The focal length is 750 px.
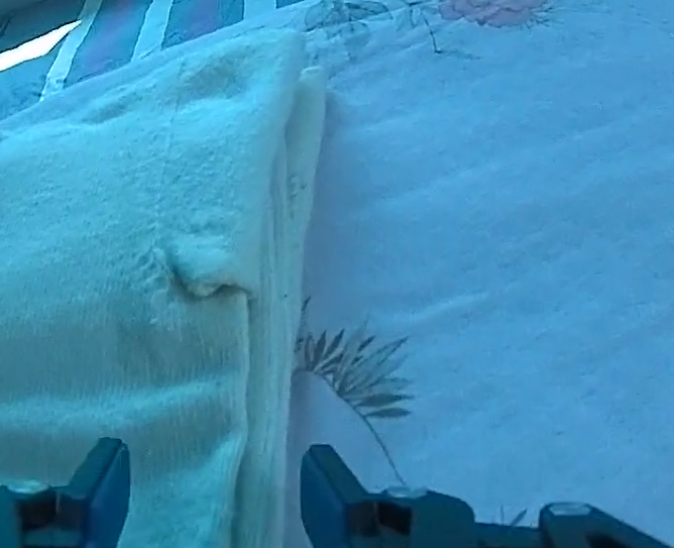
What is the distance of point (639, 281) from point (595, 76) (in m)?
0.108

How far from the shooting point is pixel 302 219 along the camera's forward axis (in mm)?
263

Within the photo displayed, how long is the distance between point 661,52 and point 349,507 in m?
0.248

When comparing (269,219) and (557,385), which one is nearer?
(557,385)

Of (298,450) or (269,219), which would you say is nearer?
(298,450)

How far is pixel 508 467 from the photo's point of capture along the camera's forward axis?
0.181 meters

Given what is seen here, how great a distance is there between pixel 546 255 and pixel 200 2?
119.3 cm

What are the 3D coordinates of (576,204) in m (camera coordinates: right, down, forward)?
(0.078, -0.022, 0.235)

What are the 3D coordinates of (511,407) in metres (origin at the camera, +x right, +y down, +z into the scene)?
(0.046, 0.034, 0.193)

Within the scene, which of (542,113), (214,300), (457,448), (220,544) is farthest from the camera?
(542,113)

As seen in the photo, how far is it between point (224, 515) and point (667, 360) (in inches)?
4.73

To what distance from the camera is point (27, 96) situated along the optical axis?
4.146 feet

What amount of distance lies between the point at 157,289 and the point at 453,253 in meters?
0.093

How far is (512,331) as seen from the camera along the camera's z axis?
8.29 inches

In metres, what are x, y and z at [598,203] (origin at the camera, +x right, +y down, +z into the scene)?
(0.085, -0.023, 0.233)

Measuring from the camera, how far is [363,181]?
0.279 m

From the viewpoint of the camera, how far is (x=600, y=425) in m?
0.180

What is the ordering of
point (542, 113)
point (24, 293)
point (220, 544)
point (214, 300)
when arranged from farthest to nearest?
1. point (542, 113)
2. point (24, 293)
3. point (214, 300)
4. point (220, 544)

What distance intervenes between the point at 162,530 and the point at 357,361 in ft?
0.255

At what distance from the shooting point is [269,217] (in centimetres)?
23.9

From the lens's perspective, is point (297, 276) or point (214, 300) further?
point (297, 276)

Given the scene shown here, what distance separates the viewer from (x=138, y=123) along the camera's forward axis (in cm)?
29.4

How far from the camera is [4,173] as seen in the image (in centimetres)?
29.3
